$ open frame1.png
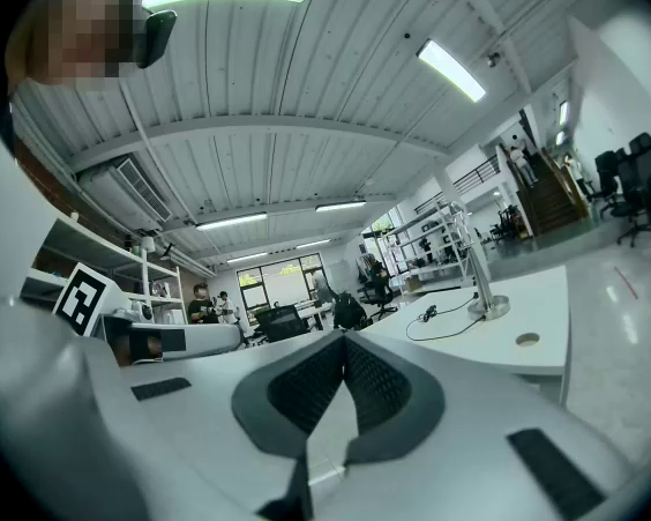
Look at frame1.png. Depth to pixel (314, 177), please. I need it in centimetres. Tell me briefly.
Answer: 286 centimetres, roughly.
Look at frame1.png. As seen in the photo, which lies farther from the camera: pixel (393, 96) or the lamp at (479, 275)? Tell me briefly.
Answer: Pixel (393, 96).
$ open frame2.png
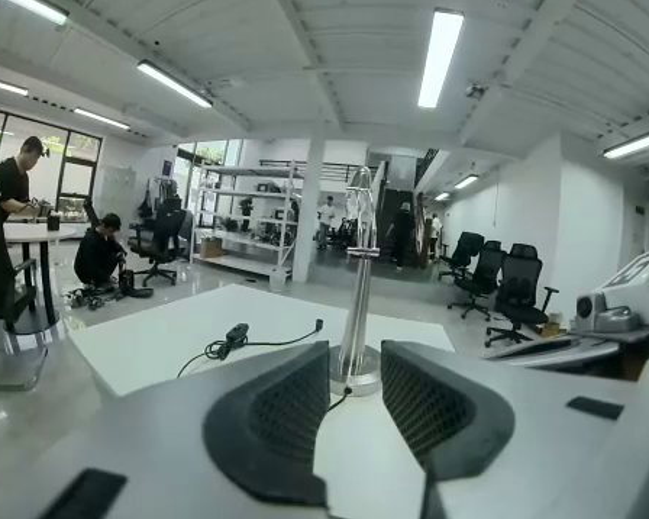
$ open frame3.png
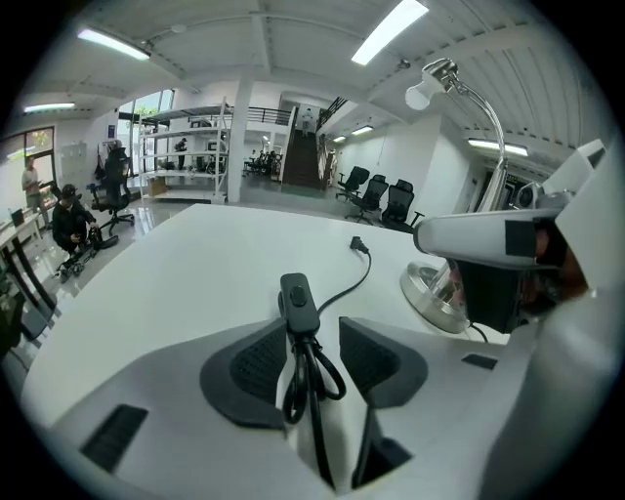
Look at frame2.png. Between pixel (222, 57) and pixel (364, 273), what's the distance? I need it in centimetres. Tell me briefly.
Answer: They're about 308 centimetres apart.
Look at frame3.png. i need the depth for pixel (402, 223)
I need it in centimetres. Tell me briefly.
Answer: 235 centimetres.
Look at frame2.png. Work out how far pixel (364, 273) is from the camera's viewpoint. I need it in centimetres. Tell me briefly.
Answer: The depth is 38 centimetres.
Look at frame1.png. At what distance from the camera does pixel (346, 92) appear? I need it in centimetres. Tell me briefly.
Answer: Pixel (346, 92) sits about 140 centimetres away.
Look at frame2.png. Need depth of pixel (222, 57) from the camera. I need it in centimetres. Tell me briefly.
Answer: 186 centimetres, roughly.
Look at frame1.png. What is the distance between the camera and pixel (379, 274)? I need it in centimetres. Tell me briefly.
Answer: Pixel (379, 274) sits about 335 centimetres away.
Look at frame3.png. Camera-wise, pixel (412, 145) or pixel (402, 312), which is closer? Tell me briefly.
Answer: It's pixel (402, 312).
